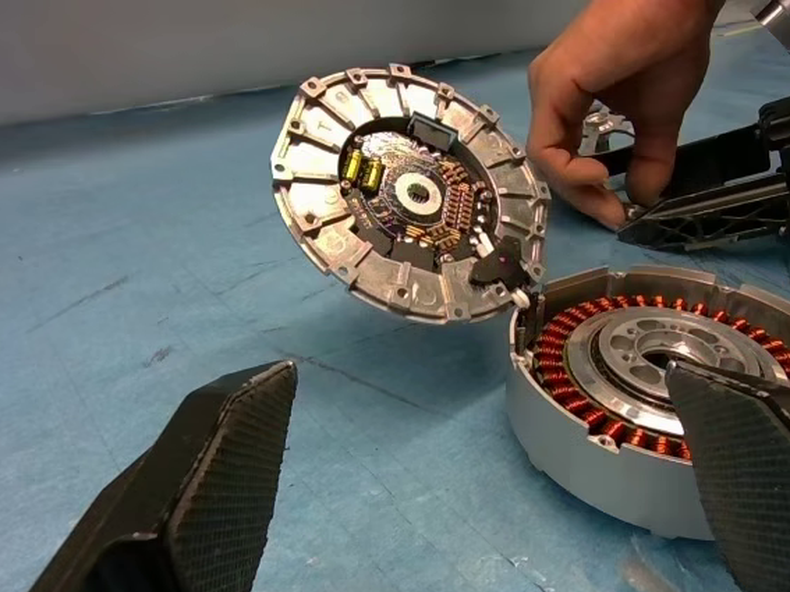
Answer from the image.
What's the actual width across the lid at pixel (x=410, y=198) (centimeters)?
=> 8.7 cm
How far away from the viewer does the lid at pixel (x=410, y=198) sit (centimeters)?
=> 17.2 cm
